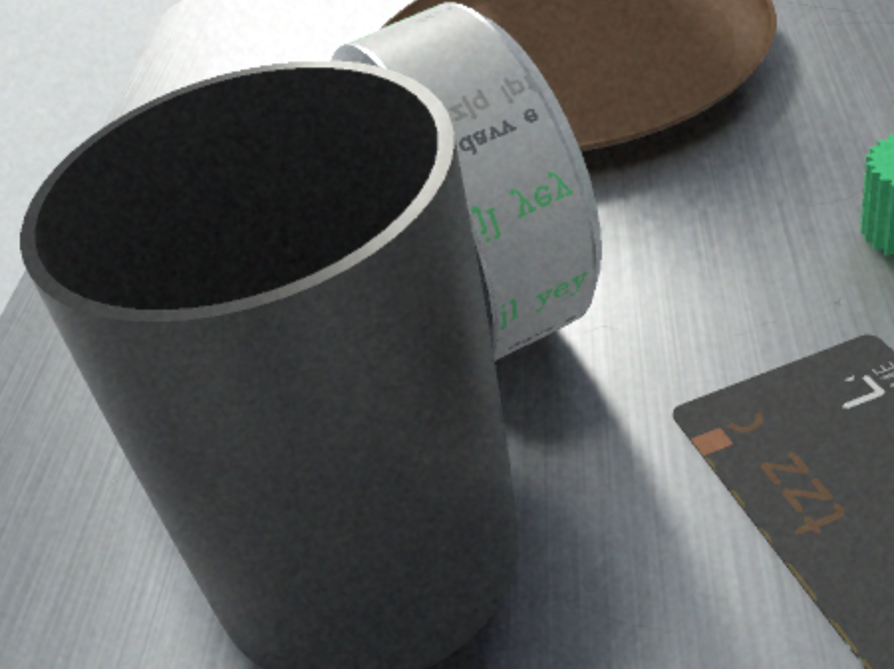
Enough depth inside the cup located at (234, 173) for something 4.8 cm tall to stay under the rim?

yes

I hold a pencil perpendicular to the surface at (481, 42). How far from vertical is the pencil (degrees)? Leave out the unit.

14

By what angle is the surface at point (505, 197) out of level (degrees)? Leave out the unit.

63

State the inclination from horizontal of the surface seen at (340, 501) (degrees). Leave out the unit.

89

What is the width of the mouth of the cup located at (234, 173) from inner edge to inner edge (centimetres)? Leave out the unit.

7.0

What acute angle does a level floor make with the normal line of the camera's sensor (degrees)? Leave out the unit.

41

